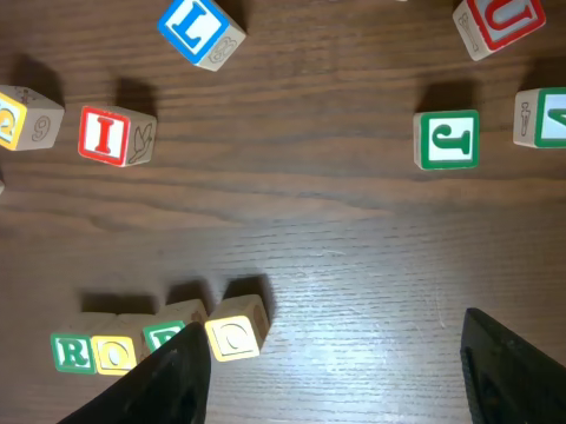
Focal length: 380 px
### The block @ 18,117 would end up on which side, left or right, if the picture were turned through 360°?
Left.

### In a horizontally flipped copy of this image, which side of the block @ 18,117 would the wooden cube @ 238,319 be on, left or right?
Left.

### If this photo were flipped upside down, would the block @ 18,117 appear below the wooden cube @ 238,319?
Yes.

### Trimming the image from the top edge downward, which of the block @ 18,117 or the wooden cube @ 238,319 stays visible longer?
The wooden cube.

